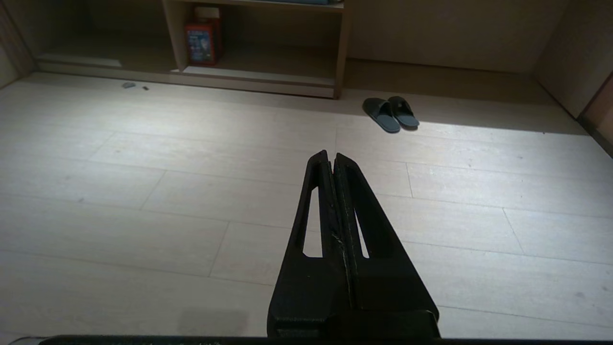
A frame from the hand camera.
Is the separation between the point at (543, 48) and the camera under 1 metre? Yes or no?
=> No
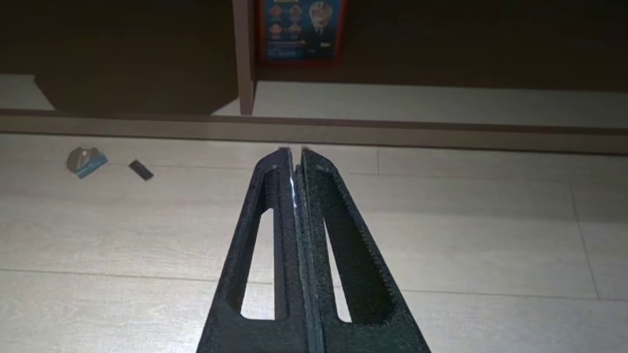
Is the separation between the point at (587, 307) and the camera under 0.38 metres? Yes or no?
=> No
